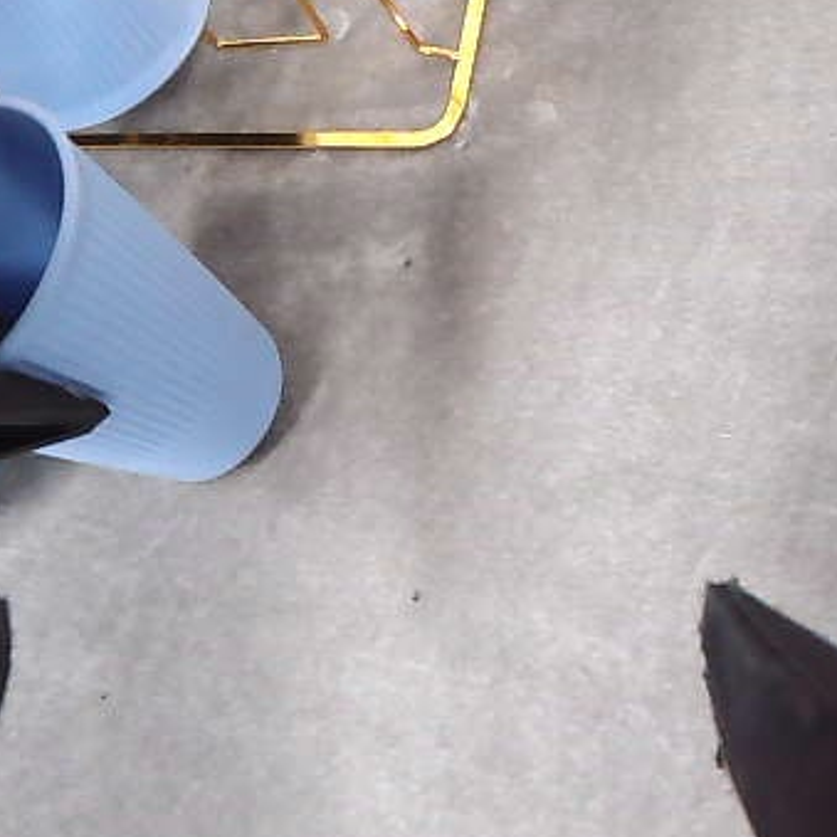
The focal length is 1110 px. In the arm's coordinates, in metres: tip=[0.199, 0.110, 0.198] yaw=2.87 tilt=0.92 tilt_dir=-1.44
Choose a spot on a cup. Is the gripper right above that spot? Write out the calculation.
Cup: pixel (141, 324)
Spot straight below the gripper: (686, 779)
Offset right in the picture ≈ -0.091 m
Offset up in the picture ≈ 0.091 m
Picture right, in the arm's axes = (cos(yaw), sin(yaw)) = (cos(2.87), sin(2.87)) = (-0.963, 0.268)
Picture up, in the arm's axes = (-sin(yaw), cos(yaw)) = (-0.268, -0.963)
Move = offset right · picture right + offset up · picture up = -0.091 · (-0.963, 0.268) + 0.091 · (-0.268, -0.963) = (0.063, -0.112) m
Target = tip + move = (0.199, 0.110) + (0.063, -0.112) = (0.262, -0.002) m
Length of the move = √(0.063² + (-0.112)²) = 0.129 m
Lined up (within 0.02 m)? 0.129 ≥ 0.02, so no
